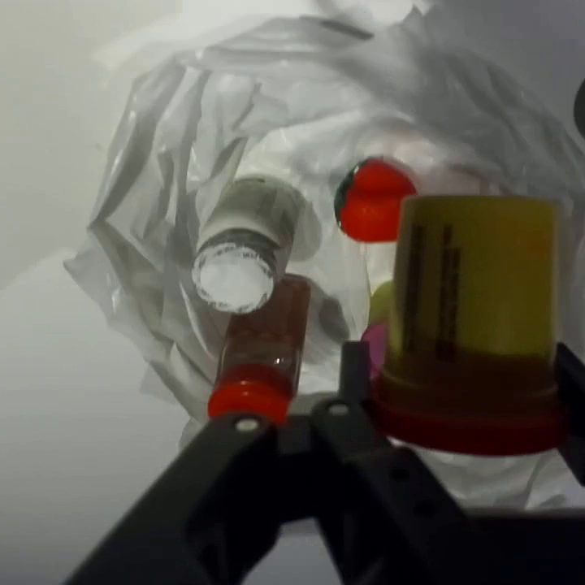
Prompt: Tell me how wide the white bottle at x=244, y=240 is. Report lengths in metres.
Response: 0.045 m

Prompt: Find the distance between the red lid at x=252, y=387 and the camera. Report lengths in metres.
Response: 0.292 m

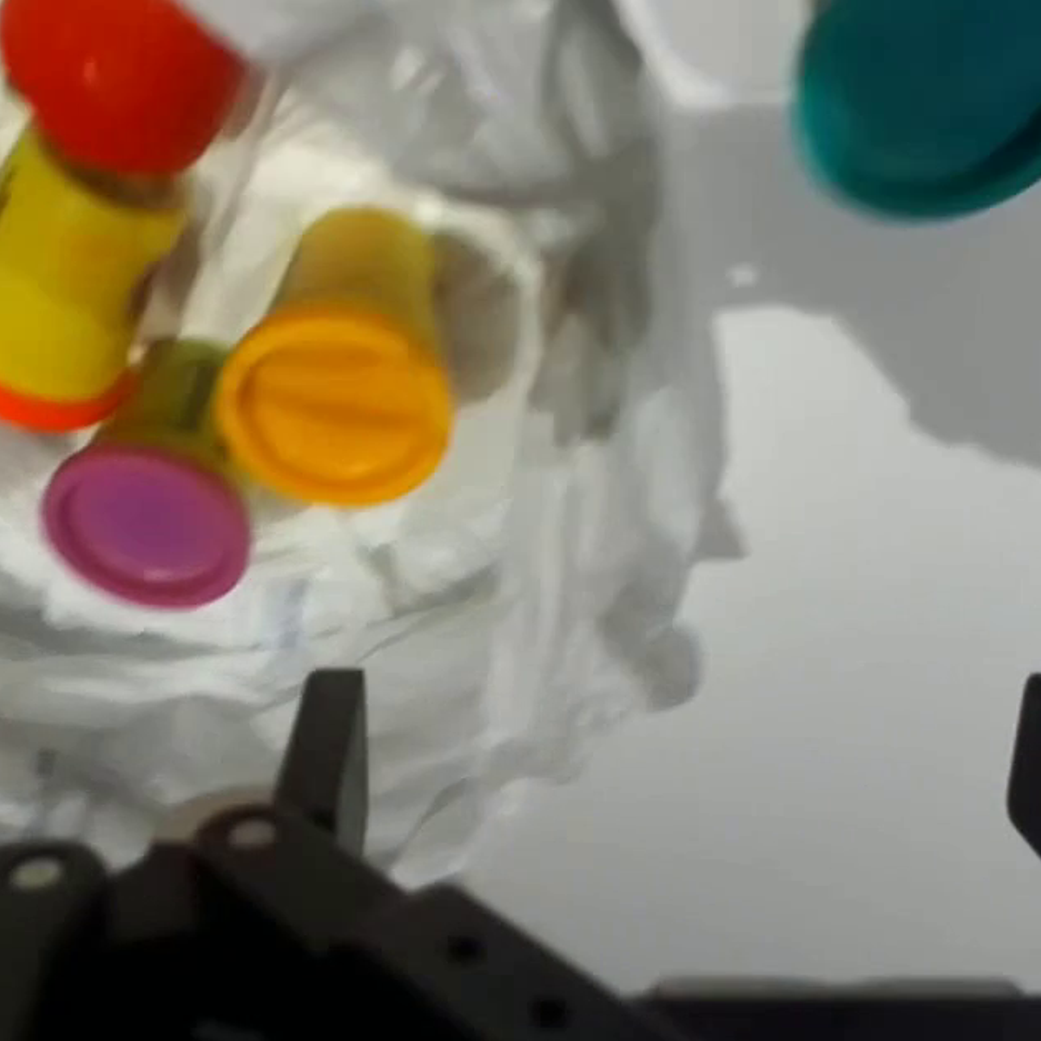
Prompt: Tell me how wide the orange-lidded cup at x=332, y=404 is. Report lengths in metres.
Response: 0.047 m

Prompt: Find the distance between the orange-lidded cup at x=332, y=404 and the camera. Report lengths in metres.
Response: 0.262 m

